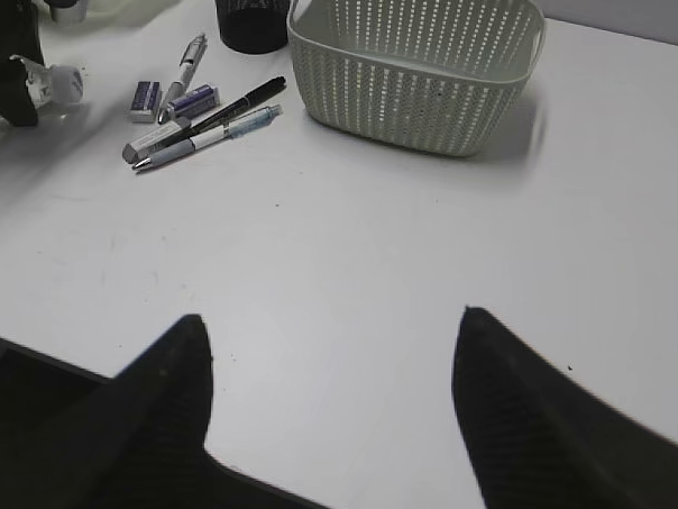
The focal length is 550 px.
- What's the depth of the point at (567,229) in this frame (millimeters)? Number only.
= 448
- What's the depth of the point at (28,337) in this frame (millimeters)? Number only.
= 375
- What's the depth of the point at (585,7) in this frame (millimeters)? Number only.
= 632
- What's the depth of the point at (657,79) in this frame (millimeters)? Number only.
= 582
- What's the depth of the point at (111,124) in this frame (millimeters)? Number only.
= 503
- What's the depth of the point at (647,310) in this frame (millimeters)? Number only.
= 403
